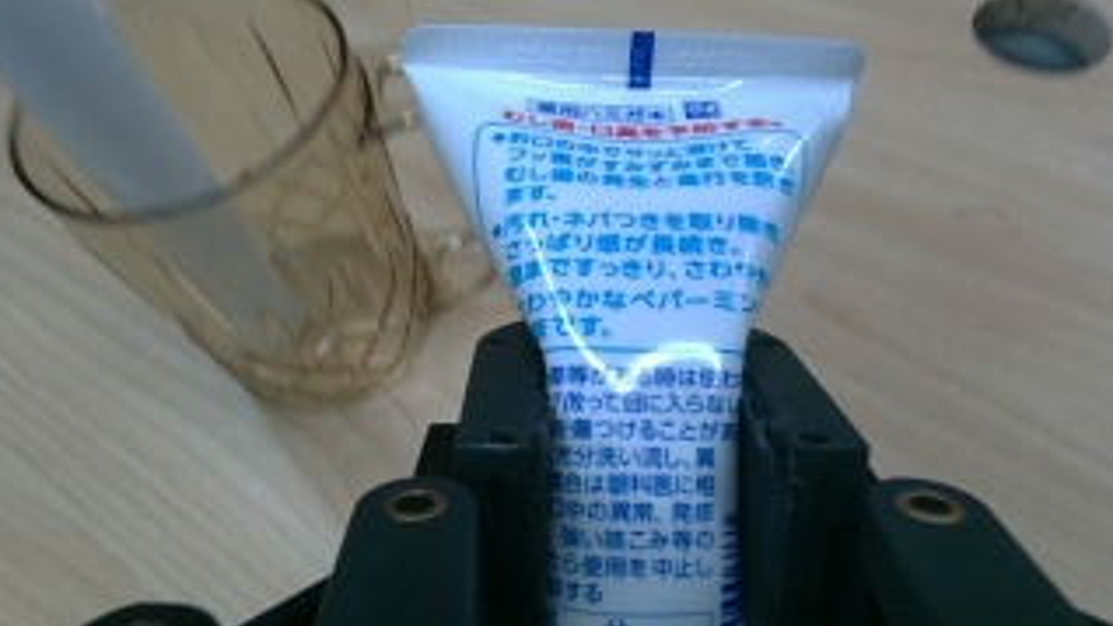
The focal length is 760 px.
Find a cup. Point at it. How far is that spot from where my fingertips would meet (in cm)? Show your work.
Where the fingertips would meet: pixel (619, 379), depth: about 11.2 cm
Cup: pixel (299, 222), depth: about 17.3 cm
Ahead = object depth - fingertip depth = 17.3 - 11.2 = 6.1 cm
Right of the fingertips: about -6.8 cm
Down from the fingertips: about -3.2 cm
Total distance = sqrt(ahead^2 + right^2 + down^2) = sqrt(6.1^2 + (-6.8)^2 + (-3.2)^2) = 9.7 cm
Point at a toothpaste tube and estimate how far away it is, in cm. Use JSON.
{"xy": [635, 145], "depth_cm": 9.4}
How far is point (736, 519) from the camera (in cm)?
8.4
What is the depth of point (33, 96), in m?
0.147
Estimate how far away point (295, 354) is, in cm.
21.2
